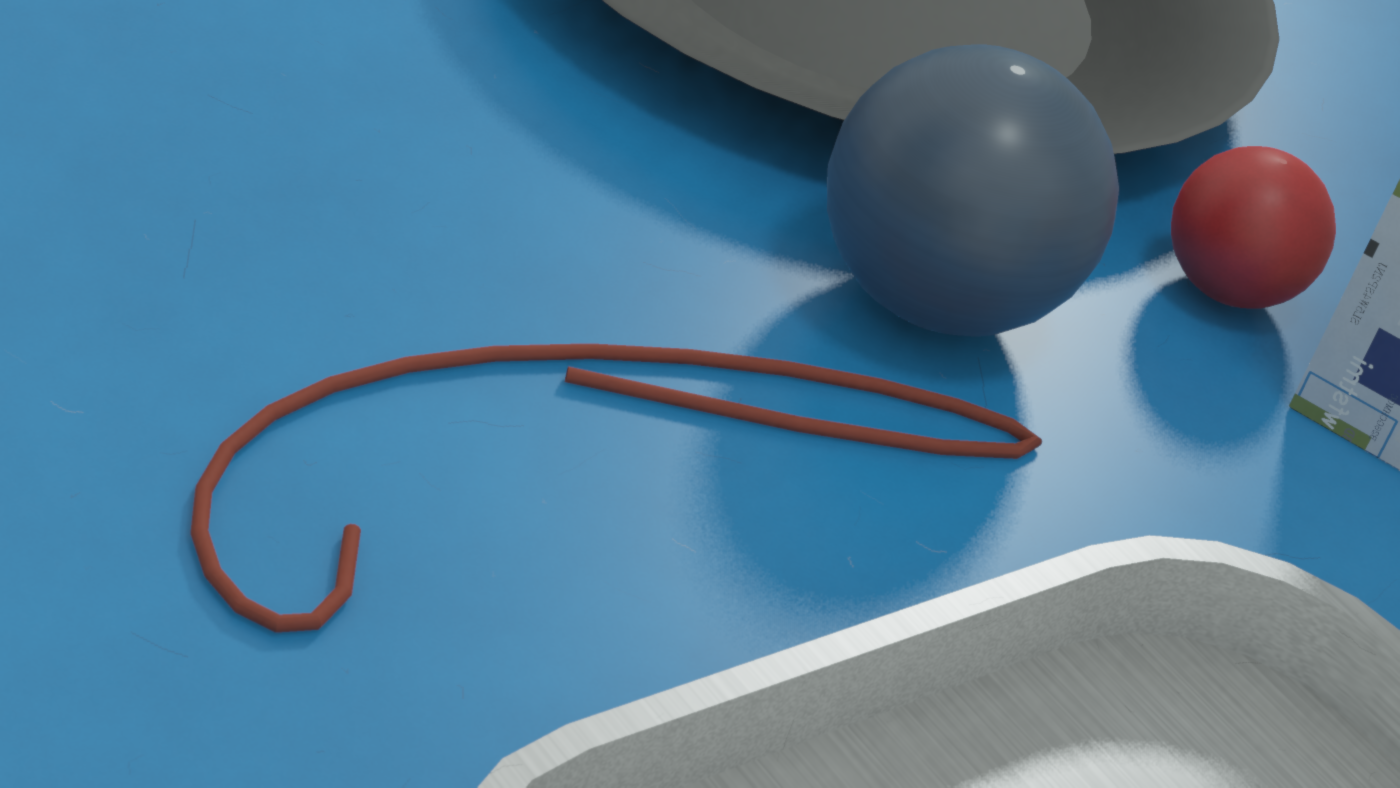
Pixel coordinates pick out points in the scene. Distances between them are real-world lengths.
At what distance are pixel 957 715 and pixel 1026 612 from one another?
2.5 cm

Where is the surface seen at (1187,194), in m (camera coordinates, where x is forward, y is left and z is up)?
(0.711, -0.118, 0.048)

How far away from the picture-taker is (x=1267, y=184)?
70.0 cm

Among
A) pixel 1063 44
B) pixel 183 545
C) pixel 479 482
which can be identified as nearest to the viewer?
pixel 183 545

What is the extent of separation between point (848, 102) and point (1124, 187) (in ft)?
0.266

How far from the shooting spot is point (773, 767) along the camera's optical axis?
552 millimetres

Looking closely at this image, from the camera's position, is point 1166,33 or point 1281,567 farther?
point 1166,33

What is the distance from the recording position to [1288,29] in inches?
33.41

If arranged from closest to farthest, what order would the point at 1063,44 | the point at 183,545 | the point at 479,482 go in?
the point at 183,545 → the point at 479,482 → the point at 1063,44

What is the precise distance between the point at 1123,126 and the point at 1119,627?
18.3cm

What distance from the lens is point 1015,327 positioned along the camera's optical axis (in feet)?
2.182

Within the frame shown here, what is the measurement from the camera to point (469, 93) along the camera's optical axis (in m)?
0.711

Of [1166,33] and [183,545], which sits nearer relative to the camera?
[183,545]

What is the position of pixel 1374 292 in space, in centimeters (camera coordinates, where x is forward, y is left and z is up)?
(67.1, -15.5, 2.3)

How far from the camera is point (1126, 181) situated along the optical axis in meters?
0.759

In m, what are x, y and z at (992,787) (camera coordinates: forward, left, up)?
(0.563, -0.056, -0.076)

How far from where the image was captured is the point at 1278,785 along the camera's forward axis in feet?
1.919

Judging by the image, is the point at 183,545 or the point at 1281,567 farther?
the point at 1281,567

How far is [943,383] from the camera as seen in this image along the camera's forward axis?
668 mm

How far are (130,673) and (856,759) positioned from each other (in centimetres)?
13.8

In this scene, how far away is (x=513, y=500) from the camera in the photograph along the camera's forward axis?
1.961 ft

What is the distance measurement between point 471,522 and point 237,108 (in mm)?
144

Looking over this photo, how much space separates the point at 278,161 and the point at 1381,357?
0.258m
